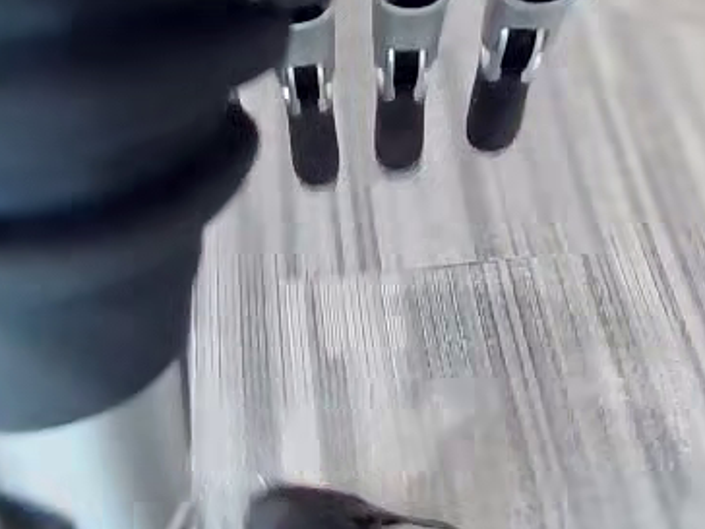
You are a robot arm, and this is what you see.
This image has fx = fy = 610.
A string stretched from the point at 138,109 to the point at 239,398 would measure 53cm.
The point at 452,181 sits 65cm from the camera.
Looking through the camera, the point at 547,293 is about 61cm away.
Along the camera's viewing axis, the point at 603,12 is 73cm out.
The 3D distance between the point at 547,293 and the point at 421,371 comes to 14cm.
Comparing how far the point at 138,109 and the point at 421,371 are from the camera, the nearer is the point at 138,109.
